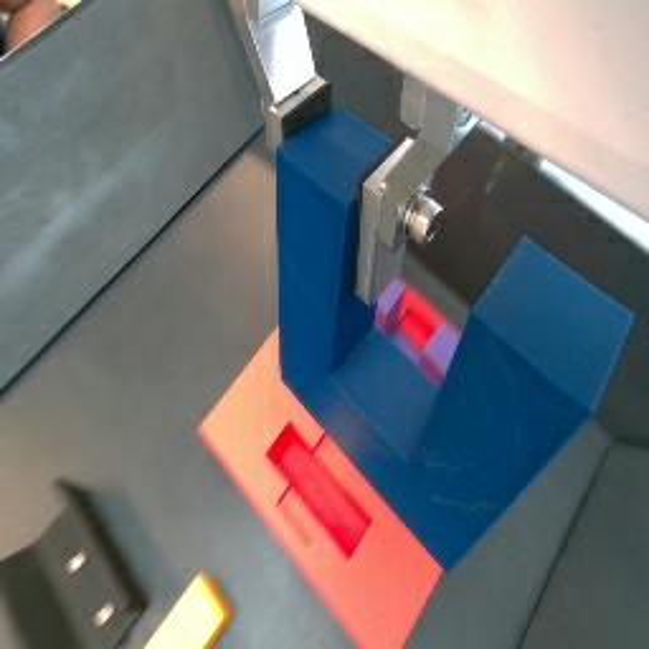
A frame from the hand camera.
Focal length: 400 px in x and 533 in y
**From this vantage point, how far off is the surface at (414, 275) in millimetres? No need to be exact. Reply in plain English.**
Seen from the camera, the surface at (414, 275) lies at a depth of 494 mm.

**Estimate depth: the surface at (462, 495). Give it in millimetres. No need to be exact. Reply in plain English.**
The image puts the surface at (462, 495) at a depth of 130 mm.

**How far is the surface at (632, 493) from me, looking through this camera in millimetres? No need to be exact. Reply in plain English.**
In camera coordinates, the surface at (632, 493) has a depth of 366 mm.

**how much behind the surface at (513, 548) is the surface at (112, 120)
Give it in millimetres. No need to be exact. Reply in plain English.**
The range offset of the surface at (112, 120) beyond the surface at (513, 548) is 110 mm.

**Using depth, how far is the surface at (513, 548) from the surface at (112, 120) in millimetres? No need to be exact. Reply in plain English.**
Between the surface at (513, 548) and the surface at (112, 120), the distance is 587 mm.

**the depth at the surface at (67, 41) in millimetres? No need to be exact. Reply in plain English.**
From the viewpoint of this photo, the surface at (67, 41) is 469 mm away.

